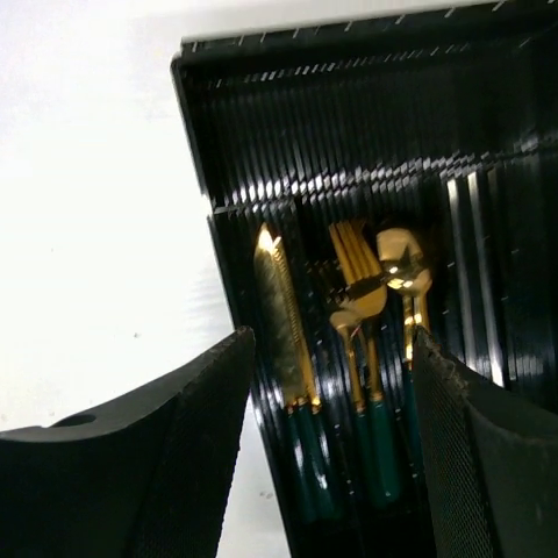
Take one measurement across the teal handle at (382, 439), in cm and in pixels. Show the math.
True size ≈ 7.2 cm
Edges: (378, 401), (391, 502)
Size in the image = √((391 − 378)² + (502 − 401)²) = 102 px
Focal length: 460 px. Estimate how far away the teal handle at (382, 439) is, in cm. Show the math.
Distance = focal length × true size / size in the image = 460 × 7.2 / 102 = 32.5 cm
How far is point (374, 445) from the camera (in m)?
0.307
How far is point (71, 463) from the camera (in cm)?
5.3
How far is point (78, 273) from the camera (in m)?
0.274
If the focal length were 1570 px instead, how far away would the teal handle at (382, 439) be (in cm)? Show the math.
Distance = focal length × true size / size in the image = 1570 × 7.2 / 102 = 110.8 cm
